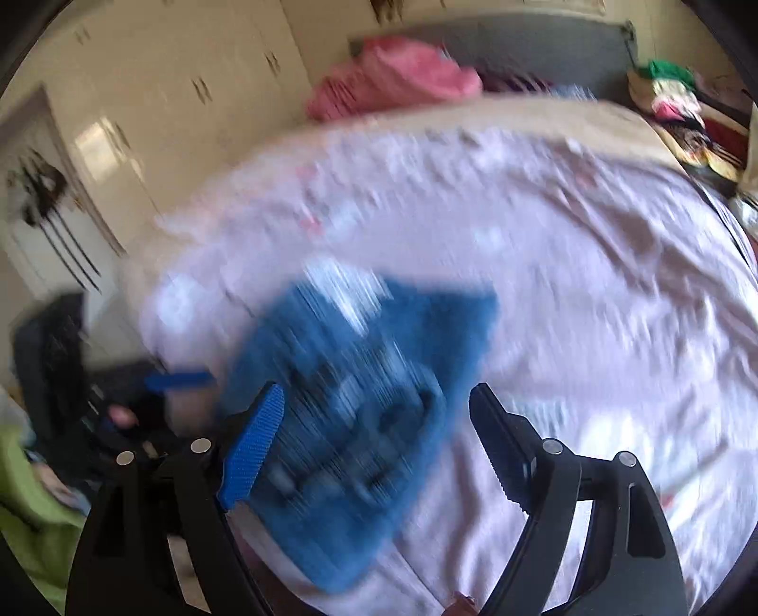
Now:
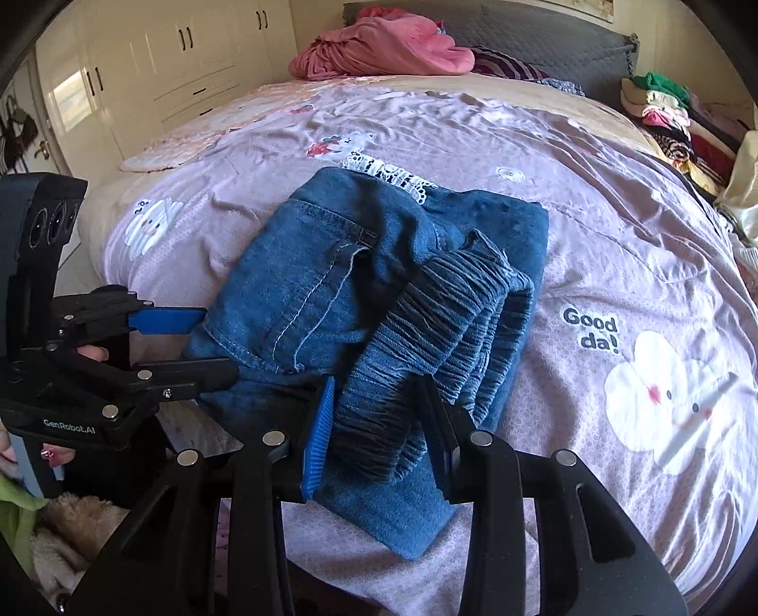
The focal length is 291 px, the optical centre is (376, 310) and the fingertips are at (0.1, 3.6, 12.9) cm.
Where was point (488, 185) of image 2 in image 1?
[461, 258]
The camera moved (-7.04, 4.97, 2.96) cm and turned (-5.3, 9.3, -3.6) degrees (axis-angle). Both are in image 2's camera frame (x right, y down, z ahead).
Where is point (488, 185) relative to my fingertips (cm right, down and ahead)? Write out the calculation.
Same point in image 1: (461, 258)
Lens distortion: too large to triangulate
Depth ≈ 25.8 cm
Right of the camera ≈ 11.3 cm
Down from the camera ≈ -12.7 cm
From the fingertips = (right, down, depth) − fingertips = (11.3, -12.7, 25.8) − (0.1, 3.6, 12.9) = (11.2, -16.3, 12.9) cm
Is that point where the fingertips would close? no
